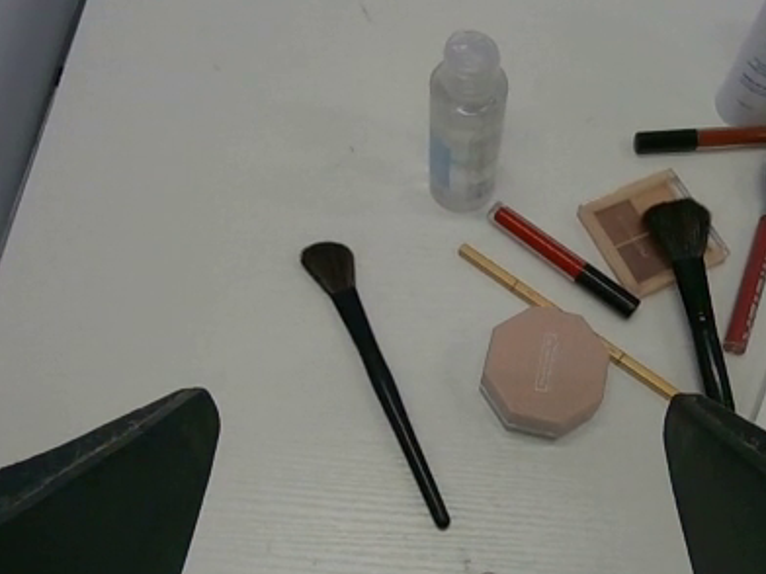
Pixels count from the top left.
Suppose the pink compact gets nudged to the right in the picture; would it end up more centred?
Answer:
No.
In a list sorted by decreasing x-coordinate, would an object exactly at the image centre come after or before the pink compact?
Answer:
After.
